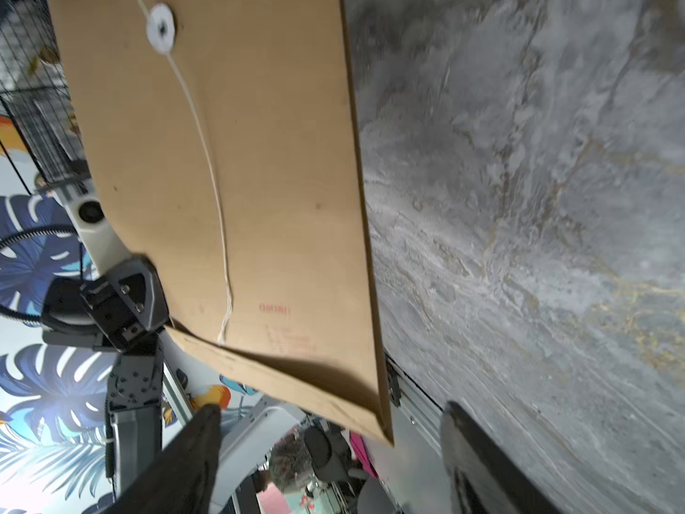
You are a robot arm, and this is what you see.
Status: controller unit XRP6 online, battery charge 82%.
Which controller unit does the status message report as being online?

The status message reports that controller unit XRP6 is online.

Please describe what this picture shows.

The picture shows a brown string-tie envelope on a grey marbled surface, with a robotic arm, a leaf-patterned backdrop and a wire cage to the left and dark gripper fingers along the bottom edge.

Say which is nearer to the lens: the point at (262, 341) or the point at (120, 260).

The point at (262, 341)

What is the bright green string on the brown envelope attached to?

The string is white rather than green, and it is attached to a round white button on the envelope.

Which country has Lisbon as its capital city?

Lisbon is the capital city of Portugal.

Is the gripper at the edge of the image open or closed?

The gripper is open, as its two dark fingers are spread apart.

